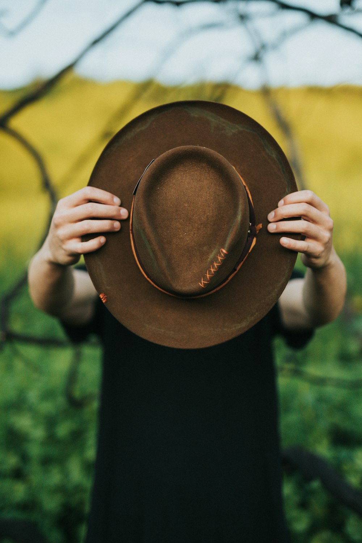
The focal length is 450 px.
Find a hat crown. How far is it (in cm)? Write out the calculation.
Pixel: (190, 220)
Opposite edges: (184, 295), (194, 146)
Size in the image = √((194 − 184)² + (295 − 146)²) = 149 px
Physical size ≈ 20.3 cm
Distance = focal length × physical size / size in the image = 450 × 20.3 / 149 = 61.3 cm
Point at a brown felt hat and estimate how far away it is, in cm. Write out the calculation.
Pixel: (193, 224)
Opposite edges: (184, 346), (200, 101)
Size in the image = √((200 − 184)² + (346 − 101)²) = 246 px
Physical size ≈ 36.1 cm
Distance = focal length × physical size / size in the image = 450 × 36.1 / 246 = 66.0 cm
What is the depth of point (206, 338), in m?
0.650
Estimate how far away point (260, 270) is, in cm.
66.3
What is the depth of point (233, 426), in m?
0.796
